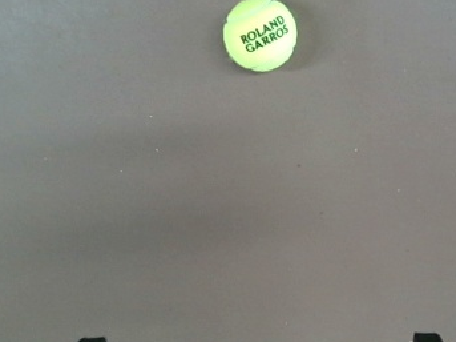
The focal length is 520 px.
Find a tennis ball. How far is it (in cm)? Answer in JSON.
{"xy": [261, 32], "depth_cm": 45.5}
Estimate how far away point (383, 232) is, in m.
0.56
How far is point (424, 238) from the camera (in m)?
0.56
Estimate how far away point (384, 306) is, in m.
0.58
